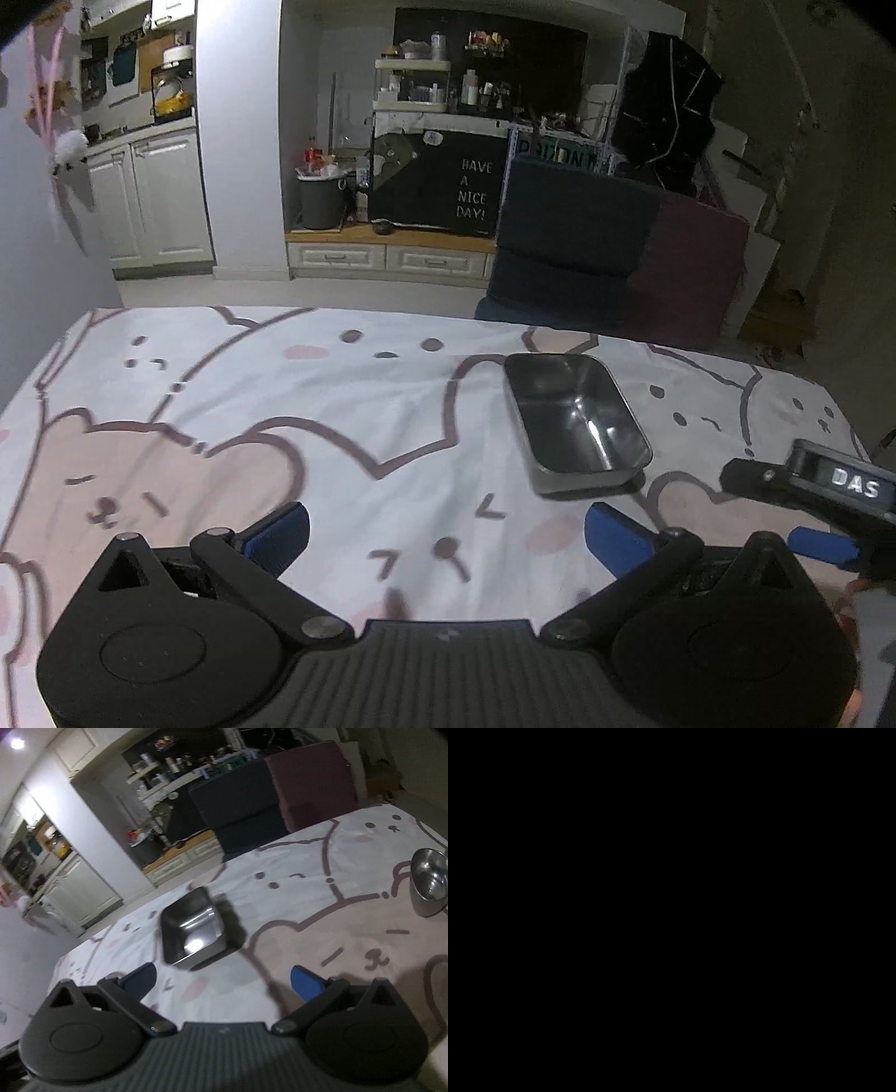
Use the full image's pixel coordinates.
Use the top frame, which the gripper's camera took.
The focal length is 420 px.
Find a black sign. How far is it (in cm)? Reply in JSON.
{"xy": [448, 185], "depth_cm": 172.2}
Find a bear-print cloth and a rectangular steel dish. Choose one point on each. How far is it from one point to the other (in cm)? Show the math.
Bear-print cloth: pixel (336, 415), depth ≈ 35.9 cm
Rectangular steel dish: pixel (577, 423), depth ≈ 38.1 cm
Offset in the image plane ≈ 21.9 cm
Depth offset = 38.1 - 35.9 = 2.2 cm
Straight-line distance = √(offset in the image plane² + depth offset²) = √(21.9² + 2.2²) = 22.0 cm
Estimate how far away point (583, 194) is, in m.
0.882
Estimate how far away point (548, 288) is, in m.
1.089
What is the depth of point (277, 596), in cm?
6.9
